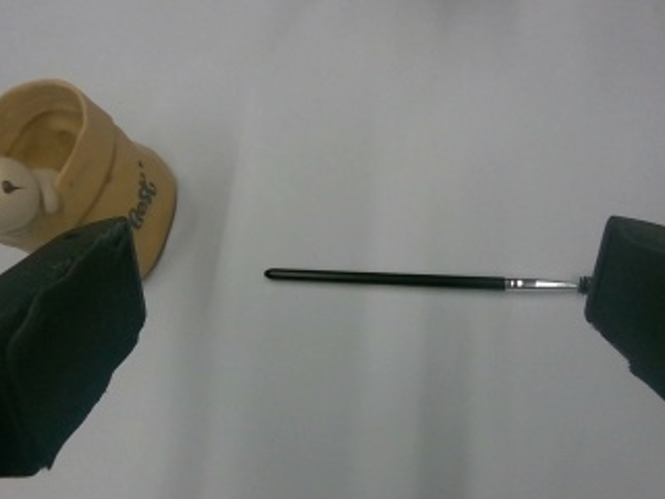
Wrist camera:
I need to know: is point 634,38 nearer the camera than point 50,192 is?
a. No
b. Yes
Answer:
a.
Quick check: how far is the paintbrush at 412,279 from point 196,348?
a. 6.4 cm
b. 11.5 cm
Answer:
b.
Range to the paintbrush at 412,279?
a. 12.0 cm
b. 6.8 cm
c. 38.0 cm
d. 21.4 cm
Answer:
d.
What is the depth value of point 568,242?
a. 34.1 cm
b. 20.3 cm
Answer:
b.
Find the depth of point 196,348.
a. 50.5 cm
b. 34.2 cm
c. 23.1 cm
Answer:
c.
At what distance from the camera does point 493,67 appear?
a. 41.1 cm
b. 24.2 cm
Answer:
b.
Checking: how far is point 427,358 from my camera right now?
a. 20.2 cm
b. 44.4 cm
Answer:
a.
